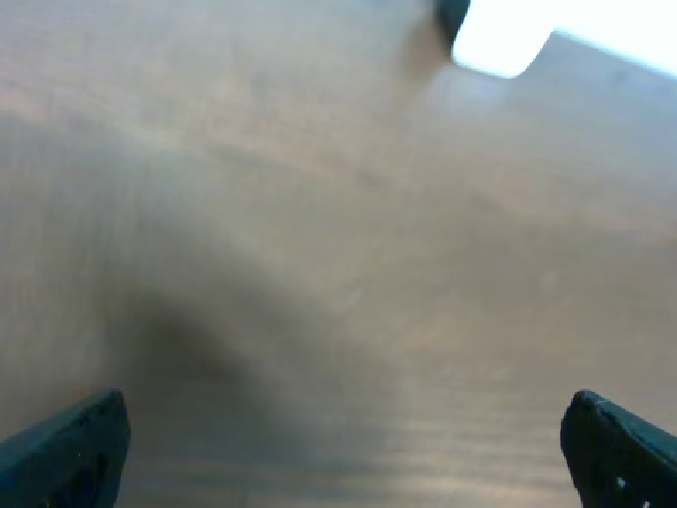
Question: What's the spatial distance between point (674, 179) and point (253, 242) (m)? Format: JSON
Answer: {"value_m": 0.450}

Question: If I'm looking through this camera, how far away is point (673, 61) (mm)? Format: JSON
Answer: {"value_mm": 635}

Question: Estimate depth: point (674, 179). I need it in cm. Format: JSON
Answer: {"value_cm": 45.7}

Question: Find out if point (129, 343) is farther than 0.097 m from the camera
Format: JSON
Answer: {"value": true}

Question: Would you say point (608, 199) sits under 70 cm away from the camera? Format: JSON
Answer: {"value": true}

